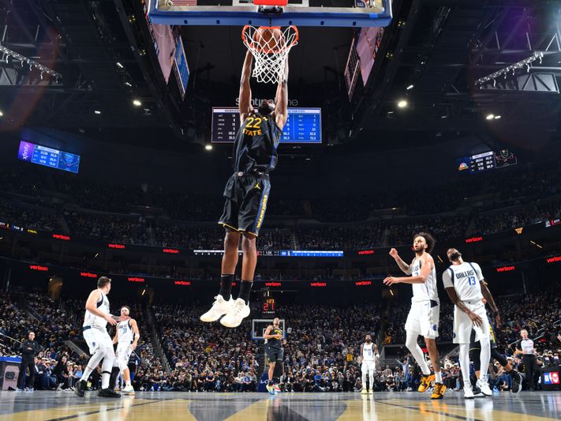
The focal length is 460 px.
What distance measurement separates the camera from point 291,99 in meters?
24.7

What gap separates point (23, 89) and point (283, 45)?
46.0ft

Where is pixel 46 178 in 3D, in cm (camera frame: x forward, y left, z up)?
(3117, 1612, 217)

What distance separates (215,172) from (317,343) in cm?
1596

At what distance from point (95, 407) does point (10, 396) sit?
12.5 feet

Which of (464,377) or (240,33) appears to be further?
(240,33)

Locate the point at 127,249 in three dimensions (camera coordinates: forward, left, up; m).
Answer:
(30.00, 10.12, -2.56)

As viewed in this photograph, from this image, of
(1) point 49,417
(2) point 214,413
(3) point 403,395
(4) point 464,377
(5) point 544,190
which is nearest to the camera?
(1) point 49,417

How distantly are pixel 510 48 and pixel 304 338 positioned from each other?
18207 mm

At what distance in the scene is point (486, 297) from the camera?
7.04 m

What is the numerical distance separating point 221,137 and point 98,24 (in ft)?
20.5

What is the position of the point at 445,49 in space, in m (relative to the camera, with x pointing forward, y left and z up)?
(14.47, -5.23, 5.10)

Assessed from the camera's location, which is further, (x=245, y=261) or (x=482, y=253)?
(x=482, y=253)

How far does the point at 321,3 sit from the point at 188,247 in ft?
87.3

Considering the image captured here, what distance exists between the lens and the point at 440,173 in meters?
33.9

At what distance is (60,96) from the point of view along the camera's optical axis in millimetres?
18524

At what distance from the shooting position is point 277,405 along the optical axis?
4.91m

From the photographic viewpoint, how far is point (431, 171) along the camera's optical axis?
1340 inches

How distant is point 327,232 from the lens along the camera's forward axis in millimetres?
33747

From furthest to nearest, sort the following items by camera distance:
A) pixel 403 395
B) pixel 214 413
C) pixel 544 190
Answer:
pixel 544 190
pixel 403 395
pixel 214 413

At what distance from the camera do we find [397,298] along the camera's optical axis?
3222cm

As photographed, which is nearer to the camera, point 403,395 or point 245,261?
point 245,261

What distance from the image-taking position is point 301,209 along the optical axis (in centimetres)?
3492
